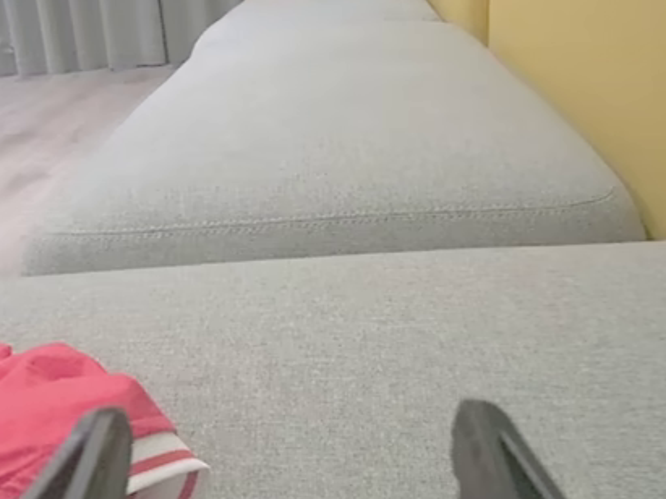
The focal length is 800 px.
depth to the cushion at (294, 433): 30 centimetres.
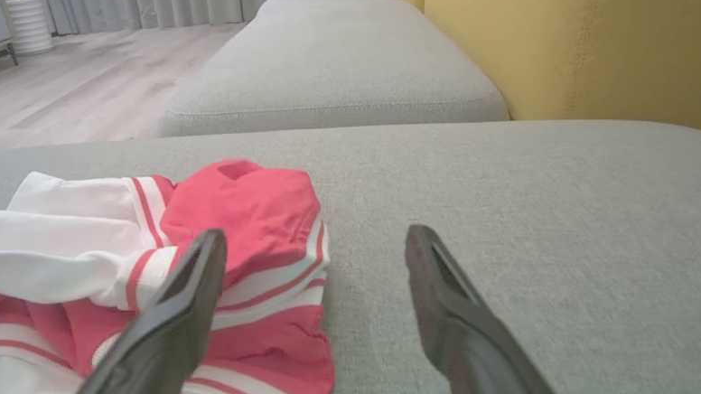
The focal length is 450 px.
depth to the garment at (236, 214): 21 centimetres.
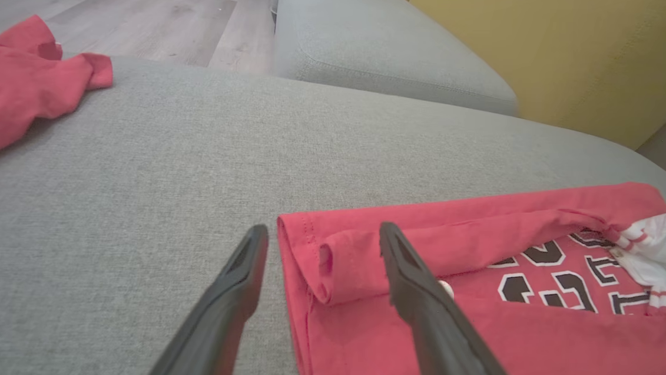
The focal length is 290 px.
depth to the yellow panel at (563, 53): 66 centimetres.
